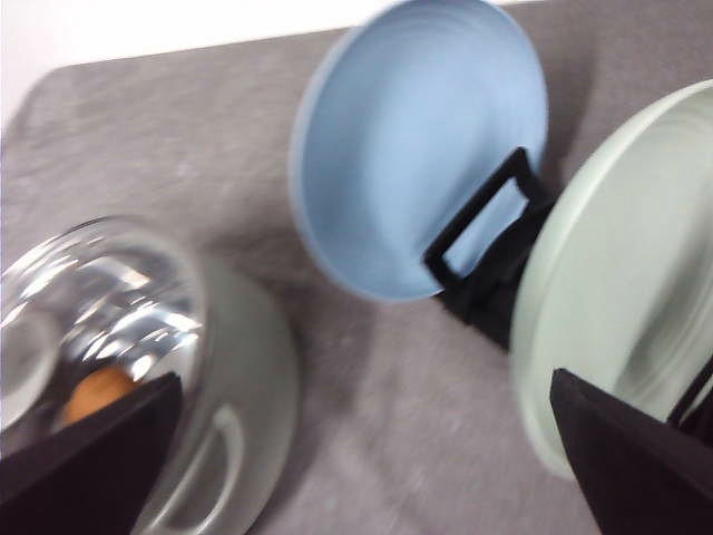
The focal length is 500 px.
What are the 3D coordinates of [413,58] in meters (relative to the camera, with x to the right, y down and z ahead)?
(0.030, -0.131, 0.320)

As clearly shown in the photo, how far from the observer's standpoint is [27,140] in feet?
2.516

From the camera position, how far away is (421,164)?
1.170 ft

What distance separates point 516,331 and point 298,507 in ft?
0.796

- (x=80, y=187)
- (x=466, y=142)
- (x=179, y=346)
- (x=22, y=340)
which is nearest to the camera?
(x=22, y=340)

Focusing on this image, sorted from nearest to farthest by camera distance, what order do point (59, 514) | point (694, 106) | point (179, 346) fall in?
1. point (59, 514)
2. point (694, 106)
3. point (179, 346)

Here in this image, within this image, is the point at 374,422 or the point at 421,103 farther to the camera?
the point at 374,422

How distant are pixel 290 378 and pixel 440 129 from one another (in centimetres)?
20.8

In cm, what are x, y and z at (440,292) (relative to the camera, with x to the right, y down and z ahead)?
(5.6, 2.0, 38.1)

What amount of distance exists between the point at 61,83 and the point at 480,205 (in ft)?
2.539

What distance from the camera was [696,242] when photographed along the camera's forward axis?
0.941 ft

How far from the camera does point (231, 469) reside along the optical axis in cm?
29.5

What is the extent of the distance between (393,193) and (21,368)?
254mm

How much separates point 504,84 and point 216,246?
318 mm

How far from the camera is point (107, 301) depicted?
16.23 inches

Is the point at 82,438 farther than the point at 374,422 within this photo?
No

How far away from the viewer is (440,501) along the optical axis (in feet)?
1.113

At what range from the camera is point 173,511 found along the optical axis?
0.278 metres

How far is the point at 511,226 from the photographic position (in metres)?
0.378

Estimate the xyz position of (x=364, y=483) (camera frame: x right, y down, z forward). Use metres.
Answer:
(-0.001, 0.155, 0.362)

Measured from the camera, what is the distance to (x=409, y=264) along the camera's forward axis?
37.4 centimetres

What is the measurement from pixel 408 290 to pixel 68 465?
0.998 feet

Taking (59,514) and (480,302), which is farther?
(480,302)
